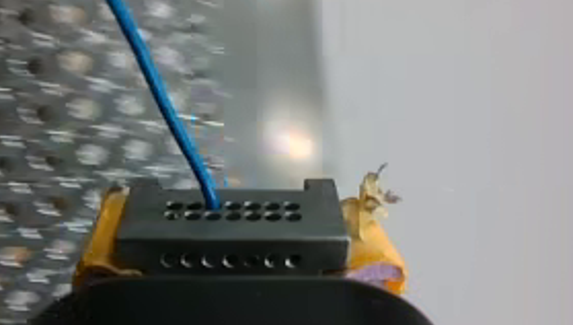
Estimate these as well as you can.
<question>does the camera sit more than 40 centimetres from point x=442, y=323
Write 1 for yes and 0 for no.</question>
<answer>0</answer>
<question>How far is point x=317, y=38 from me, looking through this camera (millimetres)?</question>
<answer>about 289 millimetres</answer>
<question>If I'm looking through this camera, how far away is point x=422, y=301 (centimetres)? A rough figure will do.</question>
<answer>about 33 centimetres</answer>
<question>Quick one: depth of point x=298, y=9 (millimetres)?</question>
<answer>about 286 millimetres</answer>
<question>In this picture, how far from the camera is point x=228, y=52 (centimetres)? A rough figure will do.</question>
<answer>about 28 centimetres</answer>
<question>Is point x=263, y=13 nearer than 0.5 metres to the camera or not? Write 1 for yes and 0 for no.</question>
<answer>1</answer>
